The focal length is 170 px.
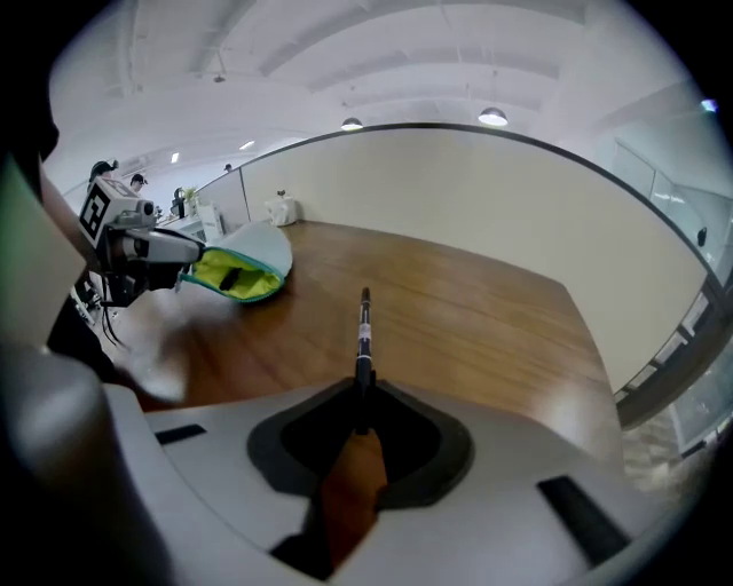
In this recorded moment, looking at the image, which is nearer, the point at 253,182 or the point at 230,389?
the point at 230,389

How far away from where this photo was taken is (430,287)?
0.243 meters

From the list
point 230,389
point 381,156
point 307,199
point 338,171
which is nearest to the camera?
point 230,389

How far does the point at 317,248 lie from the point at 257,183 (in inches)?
24.53

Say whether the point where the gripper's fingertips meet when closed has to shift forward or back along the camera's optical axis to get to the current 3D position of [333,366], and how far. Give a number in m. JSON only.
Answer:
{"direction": "forward", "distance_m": 0.036}

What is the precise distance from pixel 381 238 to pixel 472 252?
0.707 ft

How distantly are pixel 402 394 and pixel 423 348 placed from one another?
82 millimetres

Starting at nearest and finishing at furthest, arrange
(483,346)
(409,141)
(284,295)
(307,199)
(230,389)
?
(230,389), (483,346), (284,295), (409,141), (307,199)

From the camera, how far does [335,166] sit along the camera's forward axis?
418 mm

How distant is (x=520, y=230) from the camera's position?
0.922 feet

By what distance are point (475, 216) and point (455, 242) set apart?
74 millimetres

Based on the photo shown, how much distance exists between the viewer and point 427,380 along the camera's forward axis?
132mm

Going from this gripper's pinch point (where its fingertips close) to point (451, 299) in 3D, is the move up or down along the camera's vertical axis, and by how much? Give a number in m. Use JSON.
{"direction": "up", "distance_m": 0.046}

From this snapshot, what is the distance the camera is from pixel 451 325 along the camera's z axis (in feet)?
0.599

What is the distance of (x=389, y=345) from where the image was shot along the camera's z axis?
16.3cm

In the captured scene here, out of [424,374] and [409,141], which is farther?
[409,141]

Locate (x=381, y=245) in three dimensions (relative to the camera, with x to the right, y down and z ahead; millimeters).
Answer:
(27, -107, 371)

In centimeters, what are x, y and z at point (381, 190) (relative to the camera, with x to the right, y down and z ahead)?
(3.1, -26.1, 39.6)

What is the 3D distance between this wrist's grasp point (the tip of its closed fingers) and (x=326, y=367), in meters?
0.048

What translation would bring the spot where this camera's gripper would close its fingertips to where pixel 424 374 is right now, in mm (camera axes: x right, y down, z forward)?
(54, 17, 30)

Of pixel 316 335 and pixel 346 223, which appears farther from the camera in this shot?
pixel 346 223

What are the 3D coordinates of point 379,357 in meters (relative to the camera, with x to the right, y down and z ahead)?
(0.009, 0.058, 0.151)

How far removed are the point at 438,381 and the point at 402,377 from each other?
3.1 centimetres

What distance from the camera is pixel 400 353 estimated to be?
0.156 meters

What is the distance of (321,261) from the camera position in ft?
1.008

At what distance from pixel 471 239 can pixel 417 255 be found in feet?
0.473

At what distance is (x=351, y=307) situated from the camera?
8.15 inches
